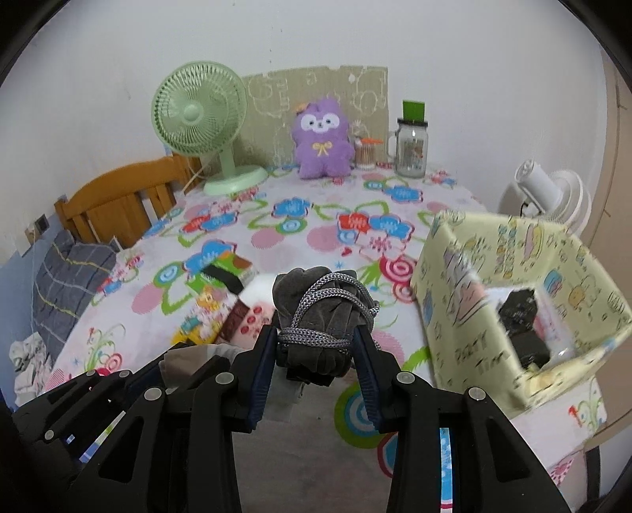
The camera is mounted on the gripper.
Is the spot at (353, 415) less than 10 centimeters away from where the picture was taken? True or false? false
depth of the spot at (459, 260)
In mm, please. About 136 millimeters from the camera.
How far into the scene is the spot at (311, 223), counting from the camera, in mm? Somewhere near 374 millimeters.
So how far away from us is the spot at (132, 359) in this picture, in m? About 0.203 meters.
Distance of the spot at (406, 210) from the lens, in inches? 15.3 inches from the camera.
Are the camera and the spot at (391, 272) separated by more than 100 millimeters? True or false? true
